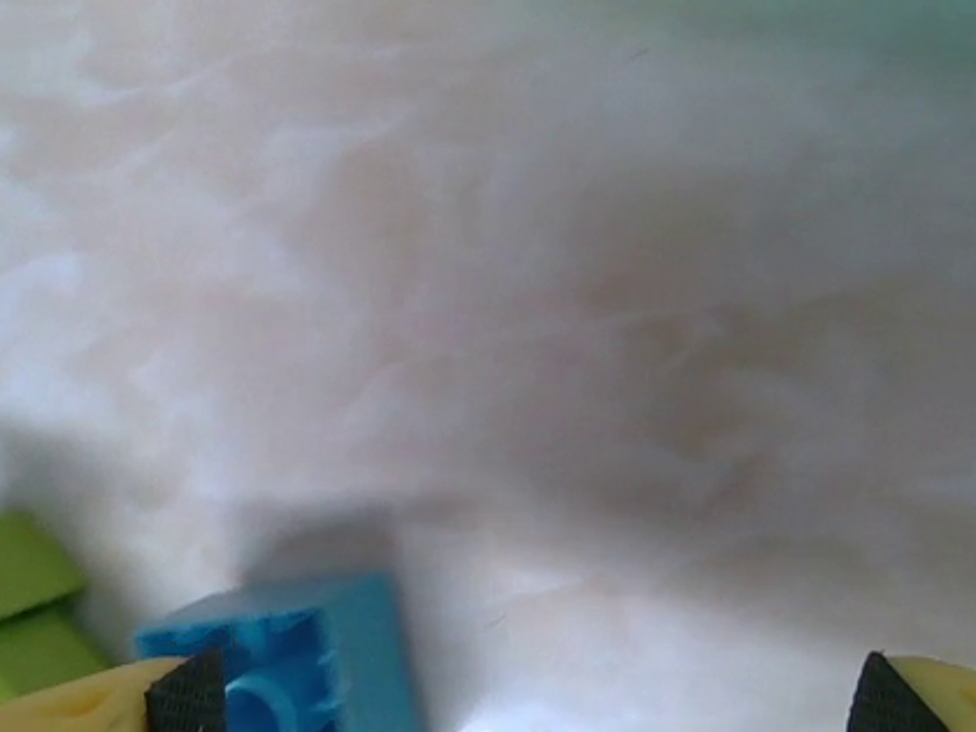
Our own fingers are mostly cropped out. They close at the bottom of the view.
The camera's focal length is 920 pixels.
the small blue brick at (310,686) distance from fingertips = 5.0 centimetres
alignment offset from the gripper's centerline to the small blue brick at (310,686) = left: 3.2 centimetres, down: 2.6 centimetres
